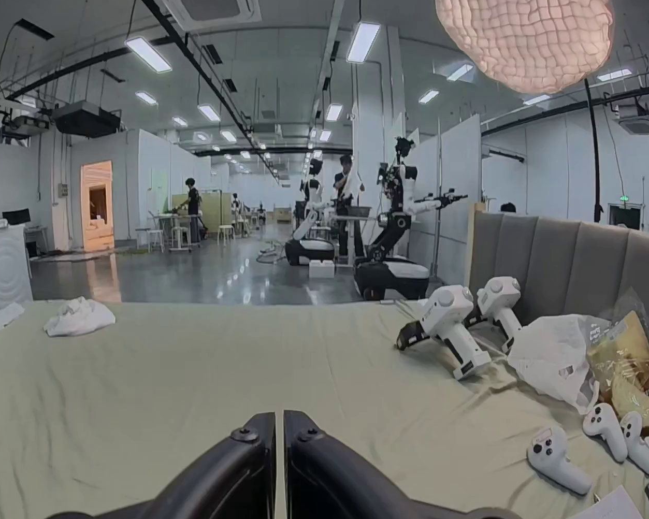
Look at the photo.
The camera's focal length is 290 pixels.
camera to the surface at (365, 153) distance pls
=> 5.80 m
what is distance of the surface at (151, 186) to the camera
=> 6.28 m
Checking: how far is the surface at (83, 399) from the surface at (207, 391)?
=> 0.26 m
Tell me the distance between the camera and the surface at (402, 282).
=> 2.61 m
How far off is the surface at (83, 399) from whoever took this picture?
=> 0.38 m
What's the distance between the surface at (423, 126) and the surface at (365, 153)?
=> 2.49 m
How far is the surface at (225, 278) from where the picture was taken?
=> 3.54 m
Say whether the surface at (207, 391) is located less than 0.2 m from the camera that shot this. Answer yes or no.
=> no
